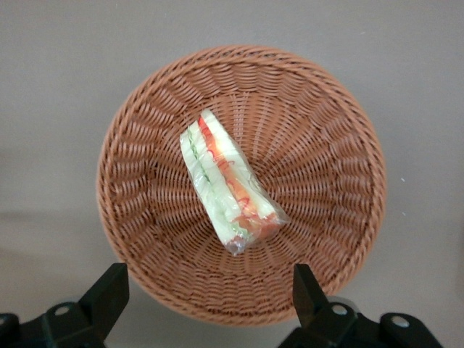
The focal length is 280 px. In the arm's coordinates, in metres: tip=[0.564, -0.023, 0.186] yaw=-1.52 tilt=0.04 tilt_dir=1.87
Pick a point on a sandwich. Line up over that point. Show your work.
Sandwich: at (228, 185)
Where the gripper would land: (219, 236)
Gap right in the image ≈ 0.005 m
Gap up in the image ≈ 0.034 m
Image right, in the arm's axes = (cos(yaw), sin(yaw)) = (cos(-1.52), sin(-1.52)) = (0.051, -0.999)
Image up, in the arm's axes = (-sin(yaw), cos(yaw)) = (0.999, 0.051)
Move = gap right × image right + gap up × image up = 0.005 × (0.051, -0.999) + 0.034 × (0.999, 0.051) = (0.034, -0.003) m
Target = tip + move = (0.564, -0.023) + (0.034, -0.003) = (0.598, -0.026) m
Length of the move = √(0.034² + (-0.003)²) = 0.034 m
Lined up before moving (within 0.02 m)? 0.034 ≥ 0.02, so no
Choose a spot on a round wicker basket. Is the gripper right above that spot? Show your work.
Round wicker basket: at (326, 182)
Where the gripper would land: (219, 236)
Gap right in the image ≈ 0.112 m
Gap up in the image ≈ 0.017 m
Image right, in the arm's axes = (cos(yaw), sin(yaw)) = (cos(-1.52), sin(-1.52)) = (0.051, -0.999)
Image up, in the arm's axes = (-sin(yaw), cos(yaw)) = (0.999, 0.051)
Move = gap right × image right + gap up × image up = 0.112 × (0.051, -0.999) + 0.017 × (0.999, 0.051) = (0.023, -0.111) m
Target = tip + move = (0.564, -0.023) + (0.023, -0.111) = (0.587, -0.134) m
Length of the move = √(0.023² + (-0.111)²) = 0.113 m
Lined up (within 0.02 m)? 0.113 ≥ 0.02, so no
